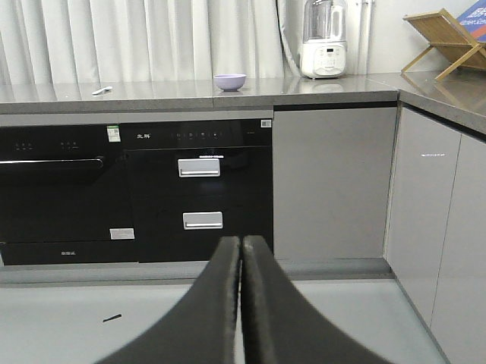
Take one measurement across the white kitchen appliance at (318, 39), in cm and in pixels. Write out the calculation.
Real size ≈ 17.9 cm
Edge pixels: (303, 39), (345, 39)
Size in the image = 345 - 303 = 42 px
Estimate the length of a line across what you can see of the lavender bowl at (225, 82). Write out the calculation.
Real size ≈ 11.4 cm
Edge pixels: (215, 82), (244, 82)
Size in the image = 244 - 215 = 29 px
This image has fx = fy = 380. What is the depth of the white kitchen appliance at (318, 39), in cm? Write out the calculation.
Depth = focal length · real size / size in the image = 380 · 17.9 / 42 = 162.0 cm
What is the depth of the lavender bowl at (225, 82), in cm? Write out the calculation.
Depth = focal length · real size / size in the image = 380 · 11.4 / 29 = 149.4 cm
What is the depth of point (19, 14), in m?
1.78
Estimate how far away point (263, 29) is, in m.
1.76
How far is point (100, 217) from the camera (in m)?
1.58
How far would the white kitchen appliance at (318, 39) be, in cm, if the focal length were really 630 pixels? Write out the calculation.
Depth = focal length · real size / size in the image = 630 · 17.9 / 42 = 268.5 cm
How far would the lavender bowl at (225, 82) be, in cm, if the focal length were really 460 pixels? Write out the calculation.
Depth = focal length · real size / size in the image = 460 · 11.4 / 29 = 180.8 cm
